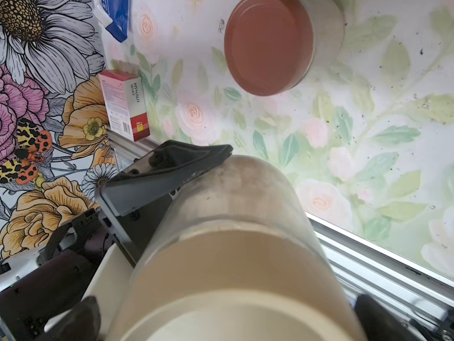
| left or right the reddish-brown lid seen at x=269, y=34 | Right. |
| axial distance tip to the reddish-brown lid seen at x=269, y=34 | 176 mm. |
